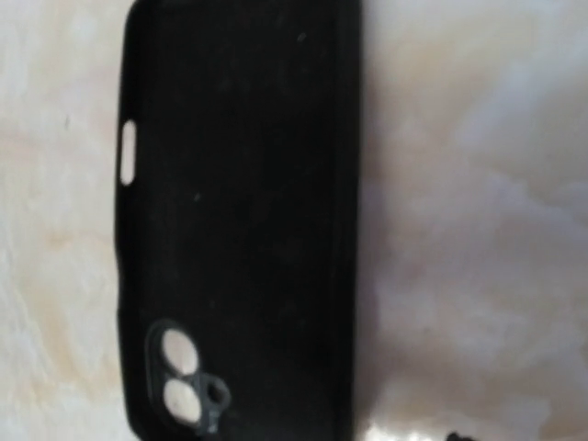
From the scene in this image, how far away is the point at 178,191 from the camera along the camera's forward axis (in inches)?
5.62

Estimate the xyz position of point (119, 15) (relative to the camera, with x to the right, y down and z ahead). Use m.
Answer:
(-0.062, -0.076, 0.158)

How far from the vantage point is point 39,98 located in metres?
0.182

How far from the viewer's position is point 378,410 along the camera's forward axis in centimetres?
11.8

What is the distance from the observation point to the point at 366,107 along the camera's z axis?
0.385 feet

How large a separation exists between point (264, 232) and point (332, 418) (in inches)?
2.14

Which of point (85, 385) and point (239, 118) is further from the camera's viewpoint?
point (85, 385)

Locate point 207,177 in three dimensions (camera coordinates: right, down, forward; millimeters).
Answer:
(-24, -13, 138)

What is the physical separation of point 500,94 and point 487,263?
0.130 ft

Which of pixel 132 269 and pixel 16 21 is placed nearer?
pixel 132 269

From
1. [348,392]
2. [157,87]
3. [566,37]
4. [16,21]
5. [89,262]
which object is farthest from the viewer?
[16,21]

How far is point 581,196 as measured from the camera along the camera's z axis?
3.72 inches

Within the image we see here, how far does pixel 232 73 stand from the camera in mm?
132

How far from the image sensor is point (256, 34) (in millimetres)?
128

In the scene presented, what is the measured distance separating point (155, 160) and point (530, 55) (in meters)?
0.112

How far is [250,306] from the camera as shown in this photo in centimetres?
13.1

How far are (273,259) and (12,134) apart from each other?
14.7 centimetres

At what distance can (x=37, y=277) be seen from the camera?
186mm

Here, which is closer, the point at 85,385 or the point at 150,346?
the point at 150,346

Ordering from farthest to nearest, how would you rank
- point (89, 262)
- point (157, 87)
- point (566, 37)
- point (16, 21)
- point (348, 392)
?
point (16, 21) > point (89, 262) > point (157, 87) > point (348, 392) > point (566, 37)

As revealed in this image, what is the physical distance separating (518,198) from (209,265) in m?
0.086

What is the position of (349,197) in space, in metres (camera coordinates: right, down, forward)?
(0.015, -0.006, 0.119)

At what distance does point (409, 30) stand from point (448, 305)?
69mm
